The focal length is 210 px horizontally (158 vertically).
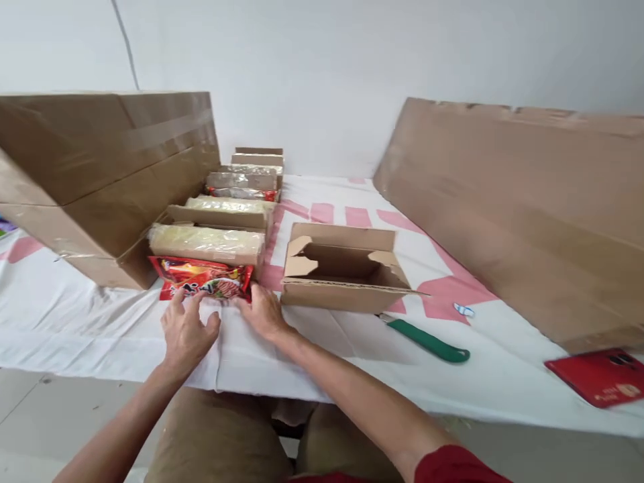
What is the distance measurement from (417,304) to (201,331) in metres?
0.45

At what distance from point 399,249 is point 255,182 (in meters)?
0.49

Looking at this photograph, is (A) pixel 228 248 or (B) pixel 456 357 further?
(B) pixel 456 357

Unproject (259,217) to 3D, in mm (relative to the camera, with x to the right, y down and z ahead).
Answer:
(-131, -66, 426)

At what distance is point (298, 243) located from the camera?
39.0cm

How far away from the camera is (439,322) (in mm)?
488

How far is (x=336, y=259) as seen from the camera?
0.43 meters

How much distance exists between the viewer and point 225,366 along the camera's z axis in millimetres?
320

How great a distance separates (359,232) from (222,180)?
45.4 centimetres

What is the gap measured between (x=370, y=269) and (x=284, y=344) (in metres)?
0.24

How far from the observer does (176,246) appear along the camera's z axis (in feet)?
1.17

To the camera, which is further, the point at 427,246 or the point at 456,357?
the point at 427,246

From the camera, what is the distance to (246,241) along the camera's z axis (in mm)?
378

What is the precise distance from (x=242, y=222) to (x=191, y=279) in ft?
0.60

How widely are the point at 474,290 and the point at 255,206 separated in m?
0.59

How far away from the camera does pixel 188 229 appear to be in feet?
1.22

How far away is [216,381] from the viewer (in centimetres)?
30.6

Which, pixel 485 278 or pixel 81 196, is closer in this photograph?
pixel 81 196

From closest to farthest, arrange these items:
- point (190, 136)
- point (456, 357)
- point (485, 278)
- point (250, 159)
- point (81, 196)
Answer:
1. point (81, 196)
2. point (456, 357)
3. point (190, 136)
4. point (485, 278)
5. point (250, 159)

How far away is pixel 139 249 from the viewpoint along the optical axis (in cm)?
35.9

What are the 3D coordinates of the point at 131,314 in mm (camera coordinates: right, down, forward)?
(-381, 196, 357)

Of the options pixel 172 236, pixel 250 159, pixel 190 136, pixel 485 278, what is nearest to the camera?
pixel 172 236

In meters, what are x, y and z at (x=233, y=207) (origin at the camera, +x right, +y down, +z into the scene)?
(-0.217, -0.113, 0.492)
